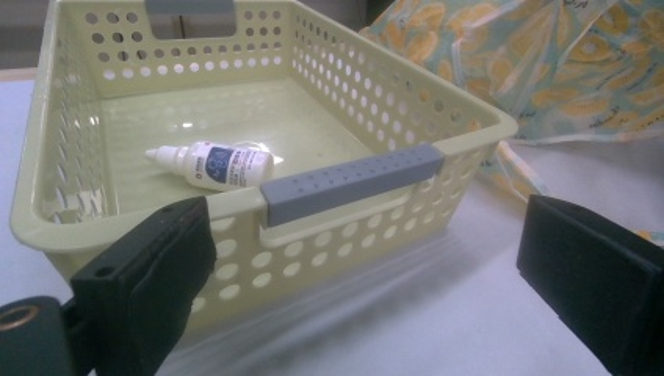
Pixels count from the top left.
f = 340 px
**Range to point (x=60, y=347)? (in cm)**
4.6

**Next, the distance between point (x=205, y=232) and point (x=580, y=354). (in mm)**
195

